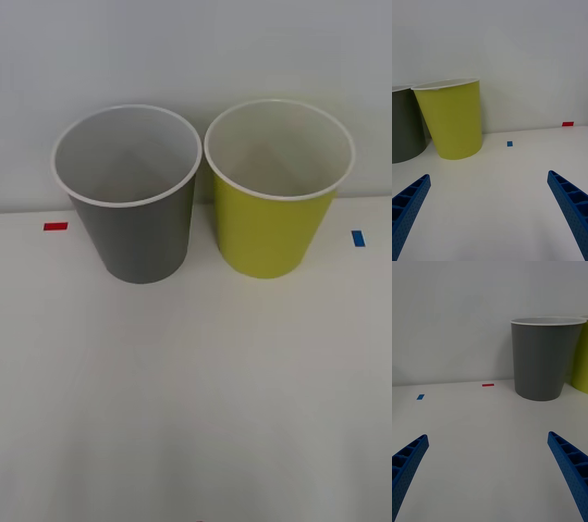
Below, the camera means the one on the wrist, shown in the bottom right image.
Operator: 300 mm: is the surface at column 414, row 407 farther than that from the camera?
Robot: yes
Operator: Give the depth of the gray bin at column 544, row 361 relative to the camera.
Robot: Around 435 mm.
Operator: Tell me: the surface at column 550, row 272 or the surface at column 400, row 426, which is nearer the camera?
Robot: Looks like the surface at column 400, row 426.
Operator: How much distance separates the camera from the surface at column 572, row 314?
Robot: Roughly 558 mm from the viewpoint.
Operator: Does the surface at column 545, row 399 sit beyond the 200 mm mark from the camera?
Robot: yes
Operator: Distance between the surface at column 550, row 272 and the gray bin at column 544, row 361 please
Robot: Around 304 mm, point to point.
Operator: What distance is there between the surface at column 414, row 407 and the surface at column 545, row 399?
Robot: ~411 mm
